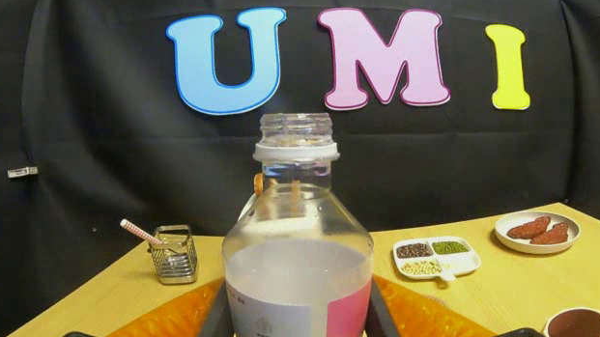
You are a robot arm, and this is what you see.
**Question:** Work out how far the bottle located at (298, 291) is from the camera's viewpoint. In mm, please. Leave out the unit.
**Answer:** 103

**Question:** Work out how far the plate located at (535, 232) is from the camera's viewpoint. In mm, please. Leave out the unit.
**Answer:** 519

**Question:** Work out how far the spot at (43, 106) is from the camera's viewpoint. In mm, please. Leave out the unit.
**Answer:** 695

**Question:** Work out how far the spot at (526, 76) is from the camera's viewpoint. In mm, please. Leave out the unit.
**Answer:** 792

